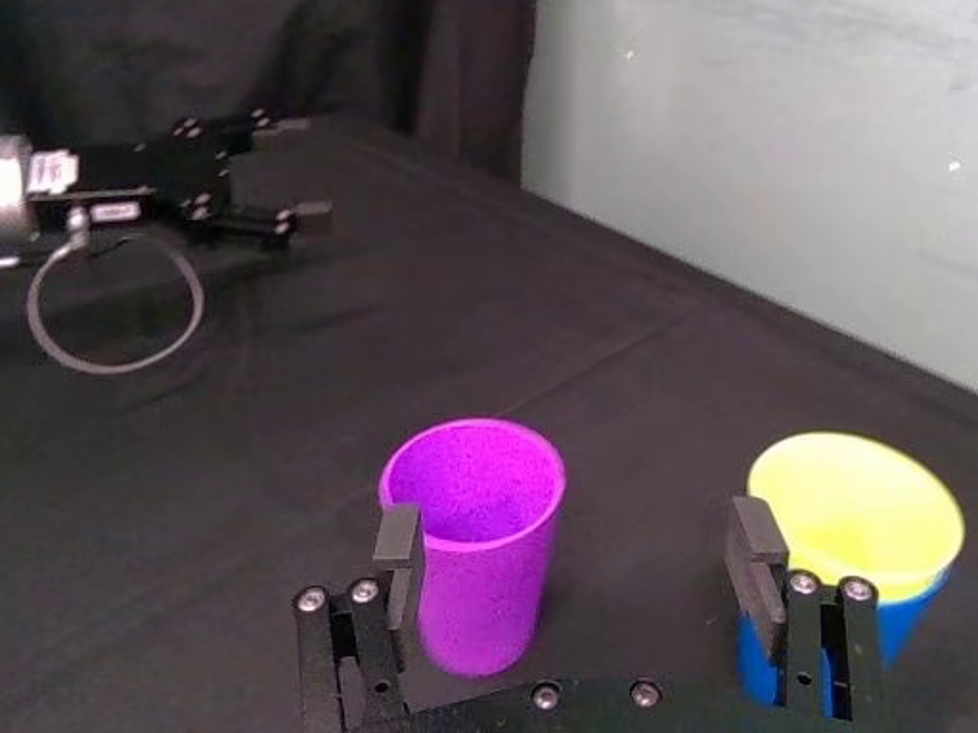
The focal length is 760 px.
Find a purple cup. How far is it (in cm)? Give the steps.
Position in the image: (485, 479)
Edge pixels: (453, 422), (522, 651)
Size in the image = √((522 − 453)² + (651 − 422)²) = 239 px
Real size ≈ 9.2 cm
Distance from the camera = focal length × real size / size in the image = 760 × 9.2 / 239 = 29.3 cm
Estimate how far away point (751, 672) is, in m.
0.275
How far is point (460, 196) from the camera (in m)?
0.697
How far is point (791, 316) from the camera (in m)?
0.514
